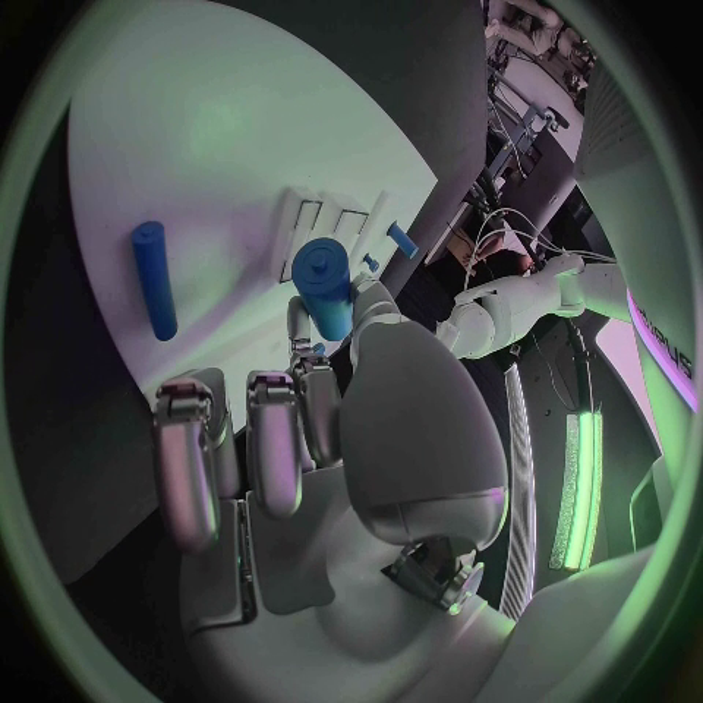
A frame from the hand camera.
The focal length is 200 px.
How far are the surface at (339,145) and the surface at (343,180) from each other? In centimeters, please. -> 2.7 cm
Check: the surface at (195,296) nearer than 20 cm to camera? (Y/N) -> Y
How far off is the surface at (489,180) from whoever took this picture? In centimeters, please. -> 49.5 cm
